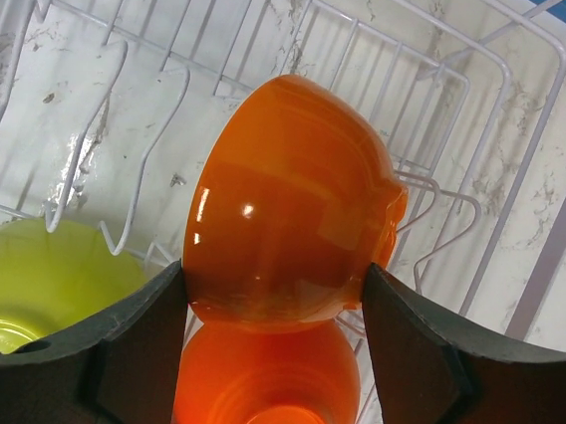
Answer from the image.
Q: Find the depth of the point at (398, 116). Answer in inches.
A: Close to 10.2 inches.
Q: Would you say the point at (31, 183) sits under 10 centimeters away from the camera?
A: nope
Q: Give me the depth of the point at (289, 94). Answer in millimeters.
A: 139 millimeters or so.
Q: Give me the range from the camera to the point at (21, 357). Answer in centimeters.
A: That's 6.5 centimeters.
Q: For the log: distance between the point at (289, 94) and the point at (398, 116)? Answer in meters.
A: It comes to 0.141 meters.
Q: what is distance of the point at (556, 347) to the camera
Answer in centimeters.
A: 29.9 centimeters from the camera.
